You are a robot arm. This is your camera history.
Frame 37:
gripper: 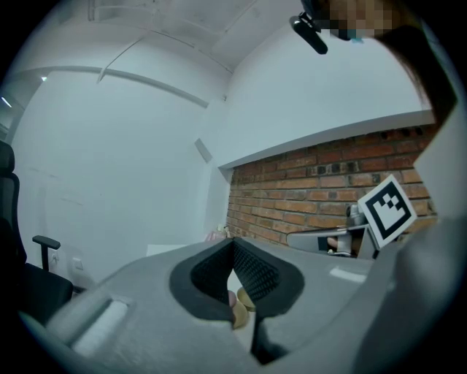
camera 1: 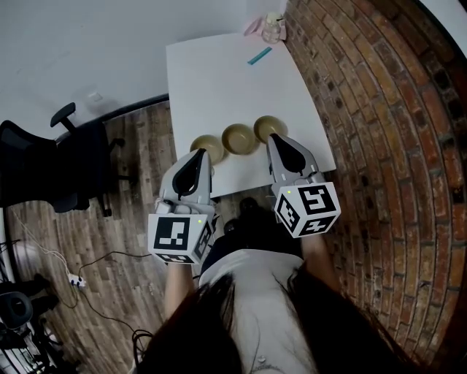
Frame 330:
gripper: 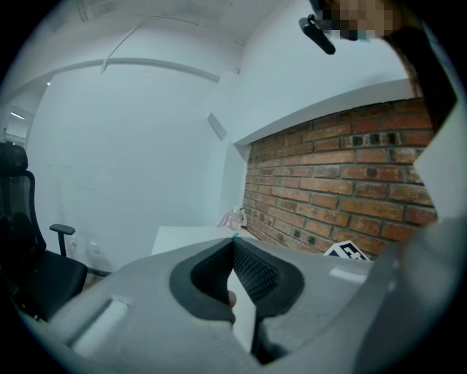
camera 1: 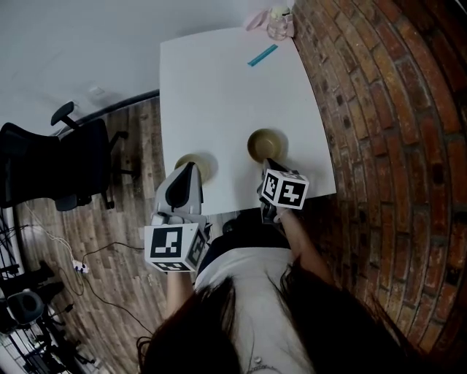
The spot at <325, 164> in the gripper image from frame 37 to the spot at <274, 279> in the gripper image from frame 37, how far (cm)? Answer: 56.7 centimetres
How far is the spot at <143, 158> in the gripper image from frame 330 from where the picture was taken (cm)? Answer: 68.0 centimetres
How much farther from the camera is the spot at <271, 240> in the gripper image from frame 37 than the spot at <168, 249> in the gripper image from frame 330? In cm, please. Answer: 14.5 centimetres
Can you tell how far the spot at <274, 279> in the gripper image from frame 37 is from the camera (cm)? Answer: 5.3 centimetres
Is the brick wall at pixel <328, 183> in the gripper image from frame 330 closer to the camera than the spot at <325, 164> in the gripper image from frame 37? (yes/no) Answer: yes
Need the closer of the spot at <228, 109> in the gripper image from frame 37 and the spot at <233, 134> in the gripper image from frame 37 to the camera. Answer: the spot at <233, 134> in the gripper image from frame 37
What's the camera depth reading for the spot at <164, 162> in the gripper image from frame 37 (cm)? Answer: 81.9 centimetres
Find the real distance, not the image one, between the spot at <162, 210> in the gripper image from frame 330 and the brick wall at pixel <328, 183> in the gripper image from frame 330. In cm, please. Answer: 103.5 centimetres
